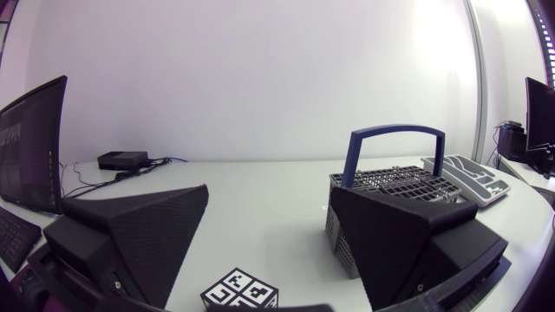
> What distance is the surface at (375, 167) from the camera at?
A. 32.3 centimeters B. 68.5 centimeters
B
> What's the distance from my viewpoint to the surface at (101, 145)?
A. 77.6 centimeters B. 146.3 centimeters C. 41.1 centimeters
A
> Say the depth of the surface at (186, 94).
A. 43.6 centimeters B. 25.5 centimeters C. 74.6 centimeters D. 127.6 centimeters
C
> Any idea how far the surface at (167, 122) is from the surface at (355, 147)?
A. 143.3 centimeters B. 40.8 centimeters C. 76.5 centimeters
C
